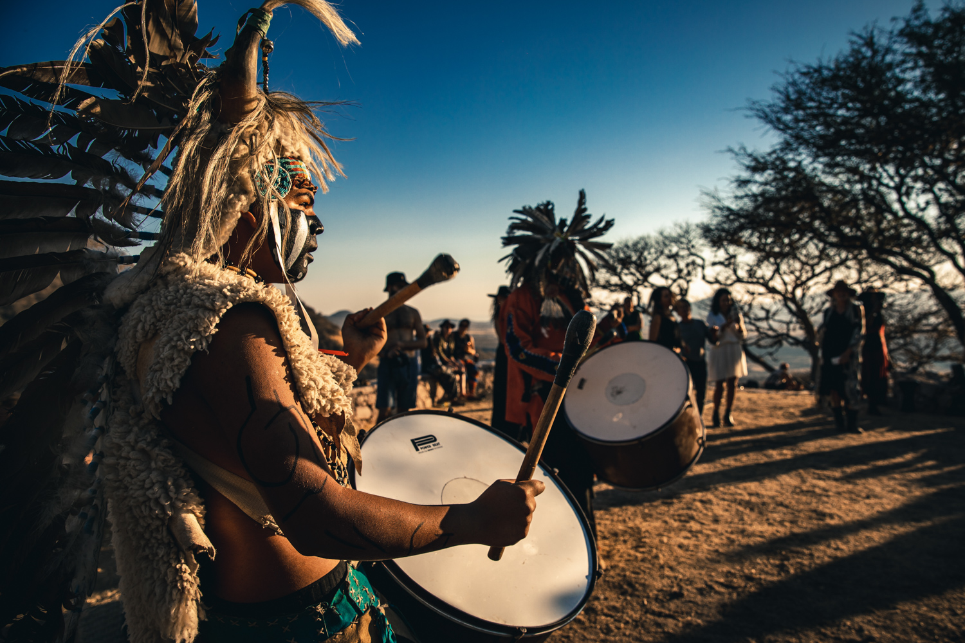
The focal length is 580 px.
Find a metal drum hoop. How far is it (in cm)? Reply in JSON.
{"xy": [648, 434], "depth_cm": 273.1}
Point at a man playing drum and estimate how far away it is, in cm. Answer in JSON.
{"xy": [548, 323], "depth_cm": 308.0}
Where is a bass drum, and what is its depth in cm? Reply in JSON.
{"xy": [636, 415], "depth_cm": 286.1}
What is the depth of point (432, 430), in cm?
190.3
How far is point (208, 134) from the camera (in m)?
1.277
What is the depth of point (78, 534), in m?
1.221
